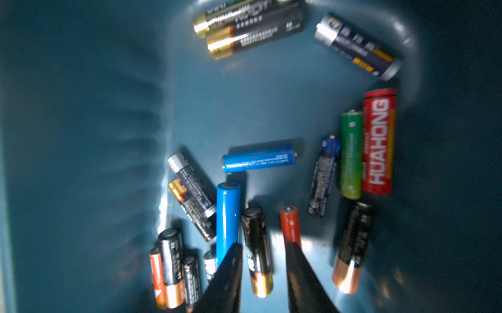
grip width for the black-and-copper battery near (255, 230) (cm): 1.4
Euclidean distance the green battery near (352, 154) to the red battery near (378, 141) (cm): 1.3
the batteries longest visible dimension (cm): 4.2
sensor-to-green battery near (352, 154) distance (cm): 9.3
